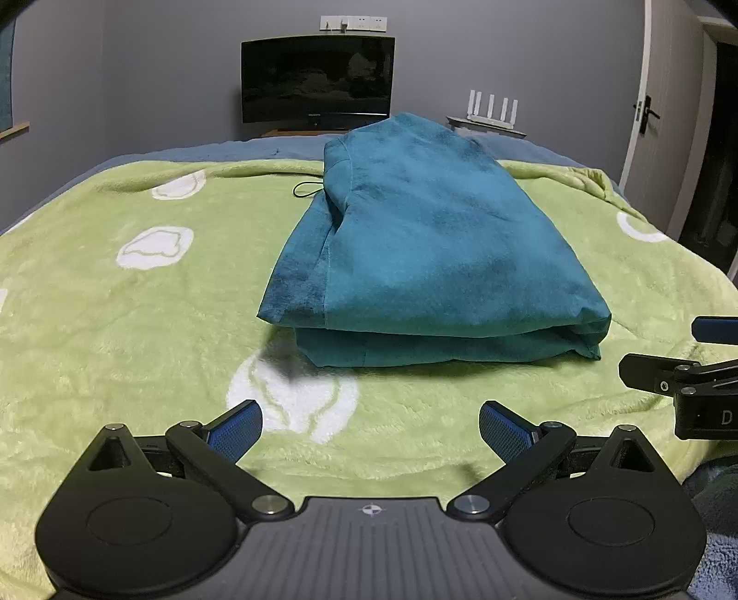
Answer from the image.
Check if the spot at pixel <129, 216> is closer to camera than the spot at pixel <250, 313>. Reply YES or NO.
NO.
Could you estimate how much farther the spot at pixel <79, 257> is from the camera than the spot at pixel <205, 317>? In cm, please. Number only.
8.0
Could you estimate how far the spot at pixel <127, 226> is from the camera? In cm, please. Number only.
46.3
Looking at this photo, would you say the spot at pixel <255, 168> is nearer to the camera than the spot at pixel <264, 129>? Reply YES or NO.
YES.
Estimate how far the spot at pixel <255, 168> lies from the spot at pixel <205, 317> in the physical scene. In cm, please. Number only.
43.4
